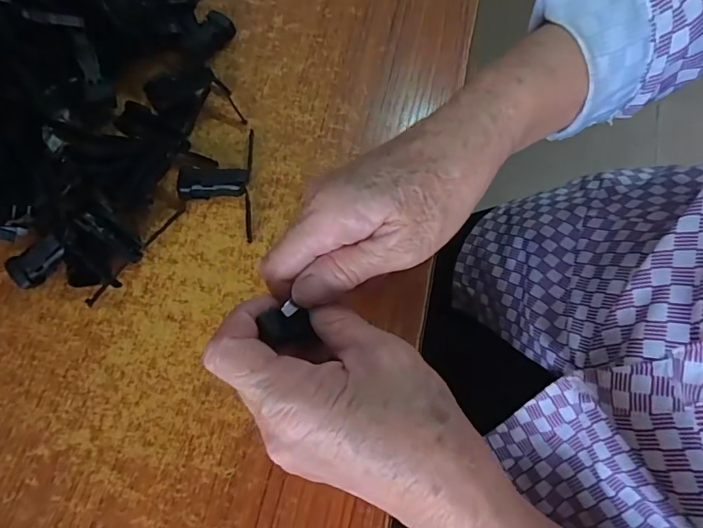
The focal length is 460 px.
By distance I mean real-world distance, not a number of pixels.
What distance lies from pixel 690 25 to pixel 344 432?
0.258 m

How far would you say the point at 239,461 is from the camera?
261 mm

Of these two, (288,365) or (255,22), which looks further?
(255,22)

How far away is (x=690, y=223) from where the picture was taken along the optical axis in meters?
0.263

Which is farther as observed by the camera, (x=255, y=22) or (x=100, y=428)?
(x=255, y=22)

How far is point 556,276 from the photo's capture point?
0.381m

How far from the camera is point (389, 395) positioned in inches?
7.22

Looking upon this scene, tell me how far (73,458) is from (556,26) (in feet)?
1.122

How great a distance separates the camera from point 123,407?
269mm

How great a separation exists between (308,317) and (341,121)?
0.176 meters

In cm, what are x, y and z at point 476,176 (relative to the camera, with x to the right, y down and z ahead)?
(5.6, -3.9, 20.6)

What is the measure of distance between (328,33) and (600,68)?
21.8 centimetres

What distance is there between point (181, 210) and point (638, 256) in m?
0.307

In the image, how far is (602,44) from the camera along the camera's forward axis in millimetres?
221

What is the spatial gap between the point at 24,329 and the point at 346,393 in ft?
0.744

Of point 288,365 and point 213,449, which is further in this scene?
point 213,449

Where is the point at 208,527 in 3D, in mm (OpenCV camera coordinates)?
(-77, 142, 248)

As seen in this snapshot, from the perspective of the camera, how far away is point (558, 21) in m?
0.224

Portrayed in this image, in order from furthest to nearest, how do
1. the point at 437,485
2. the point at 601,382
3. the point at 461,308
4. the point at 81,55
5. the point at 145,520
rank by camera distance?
the point at 461,308, the point at 81,55, the point at 601,382, the point at 145,520, the point at 437,485

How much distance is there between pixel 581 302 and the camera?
329 mm

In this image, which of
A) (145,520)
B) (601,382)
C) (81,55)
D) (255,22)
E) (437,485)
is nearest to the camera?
(437,485)

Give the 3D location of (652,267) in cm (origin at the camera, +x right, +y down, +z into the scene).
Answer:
(17.7, 0.2, 27.0)

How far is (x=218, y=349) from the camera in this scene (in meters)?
0.184
